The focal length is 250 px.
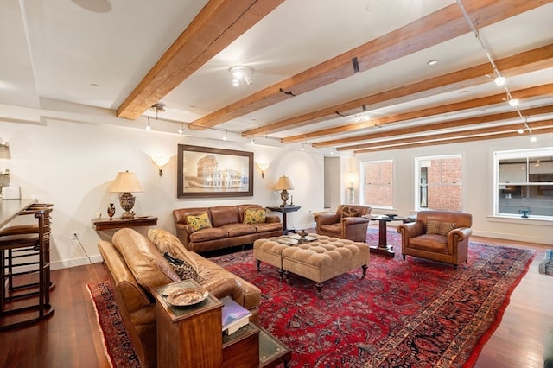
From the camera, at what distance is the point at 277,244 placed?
3.62m

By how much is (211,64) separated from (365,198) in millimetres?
7536

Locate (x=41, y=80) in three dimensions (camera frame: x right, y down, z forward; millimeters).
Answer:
(-2871, -1259, 3068)

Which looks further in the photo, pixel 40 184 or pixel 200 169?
pixel 200 169

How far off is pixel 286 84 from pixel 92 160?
139 inches

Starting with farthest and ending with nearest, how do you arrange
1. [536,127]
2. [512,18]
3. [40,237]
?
[536,127] → [40,237] → [512,18]

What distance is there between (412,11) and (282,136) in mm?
4885

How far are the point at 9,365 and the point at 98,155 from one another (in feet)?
10.6

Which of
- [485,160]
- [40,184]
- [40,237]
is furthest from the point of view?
[485,160]

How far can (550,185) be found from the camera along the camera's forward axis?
5602 millimetres

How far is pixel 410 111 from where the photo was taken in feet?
14.5

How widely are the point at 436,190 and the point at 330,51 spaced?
6546mm

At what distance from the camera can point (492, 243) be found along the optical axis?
5590 millimetres

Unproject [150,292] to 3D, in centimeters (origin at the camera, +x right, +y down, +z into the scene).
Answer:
(-79, 68, 158)

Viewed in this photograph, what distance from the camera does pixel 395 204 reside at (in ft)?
26.0

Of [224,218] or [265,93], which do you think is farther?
[224,218]

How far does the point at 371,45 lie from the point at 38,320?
400 centimetres

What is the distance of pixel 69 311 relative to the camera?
2619 millimetres

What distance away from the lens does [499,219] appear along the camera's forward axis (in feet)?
19.9

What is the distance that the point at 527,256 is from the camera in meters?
4.46

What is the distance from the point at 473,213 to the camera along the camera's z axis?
256 inches

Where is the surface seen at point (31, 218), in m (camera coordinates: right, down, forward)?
(-3.69, 0.53, 3.79)

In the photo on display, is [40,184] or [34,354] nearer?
[34,354]
